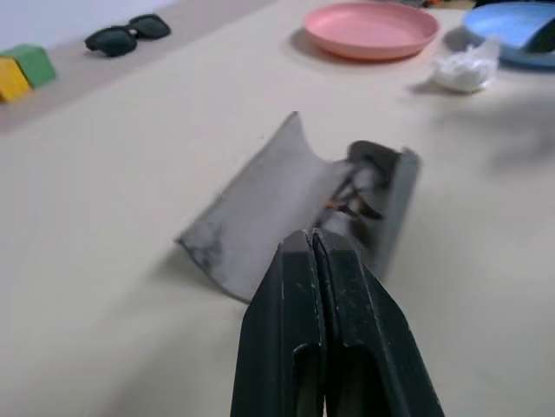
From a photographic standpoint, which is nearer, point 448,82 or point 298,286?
point 298,286

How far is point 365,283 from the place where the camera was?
0.069 metres

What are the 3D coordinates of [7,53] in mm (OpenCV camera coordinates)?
(-339, -197, 417)

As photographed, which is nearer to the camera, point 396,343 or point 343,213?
point 396,343

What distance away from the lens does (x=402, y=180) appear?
0.229 metres

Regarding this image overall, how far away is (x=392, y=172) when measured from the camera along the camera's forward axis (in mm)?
233

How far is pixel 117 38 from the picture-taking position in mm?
496

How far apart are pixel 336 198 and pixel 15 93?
436 millimetres

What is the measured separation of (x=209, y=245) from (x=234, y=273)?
0.074 feet

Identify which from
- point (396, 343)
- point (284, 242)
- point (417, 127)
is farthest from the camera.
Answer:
point (417, 127)

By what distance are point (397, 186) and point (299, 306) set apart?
178mm

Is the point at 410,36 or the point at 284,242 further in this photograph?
the point at 410,36

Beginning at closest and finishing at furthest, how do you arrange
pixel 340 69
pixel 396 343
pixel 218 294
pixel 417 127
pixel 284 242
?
pixel 396 343 → pixel 284 242 → pixel 218 294 → pixel 417 127 → pixel 340 69

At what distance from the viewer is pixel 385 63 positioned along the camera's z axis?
1.402ft

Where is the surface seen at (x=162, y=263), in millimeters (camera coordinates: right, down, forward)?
(-73, 33, 214)

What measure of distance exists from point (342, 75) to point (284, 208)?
23.8 centimetres

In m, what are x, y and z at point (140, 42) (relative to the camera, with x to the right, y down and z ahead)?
(-0.220, -0.268, 0.533)

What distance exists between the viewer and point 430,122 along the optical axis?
0.324 meters

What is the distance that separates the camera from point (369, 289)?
0.222 feet

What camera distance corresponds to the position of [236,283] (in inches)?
7.90

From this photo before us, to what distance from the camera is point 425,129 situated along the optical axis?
31.6 centimetres

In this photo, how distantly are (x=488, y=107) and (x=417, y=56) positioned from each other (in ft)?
0.457
